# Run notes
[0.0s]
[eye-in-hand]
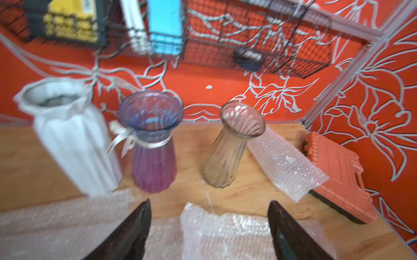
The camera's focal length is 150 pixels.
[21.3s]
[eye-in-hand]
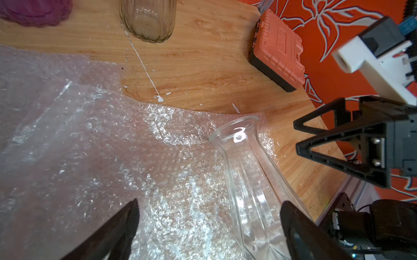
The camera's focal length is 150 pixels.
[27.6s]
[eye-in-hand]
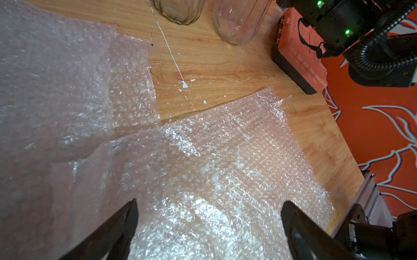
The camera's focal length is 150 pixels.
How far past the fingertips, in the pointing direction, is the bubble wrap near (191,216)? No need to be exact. 5 centimetres
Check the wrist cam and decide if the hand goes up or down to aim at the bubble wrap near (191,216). down
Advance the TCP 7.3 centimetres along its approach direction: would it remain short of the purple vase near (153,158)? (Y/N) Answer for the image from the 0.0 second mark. Y
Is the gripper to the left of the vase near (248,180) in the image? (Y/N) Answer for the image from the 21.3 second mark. Y
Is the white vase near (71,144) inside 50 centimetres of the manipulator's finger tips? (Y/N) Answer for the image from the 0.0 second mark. Y
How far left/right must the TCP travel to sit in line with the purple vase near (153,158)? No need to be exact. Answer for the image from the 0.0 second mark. left by 11 centimetres
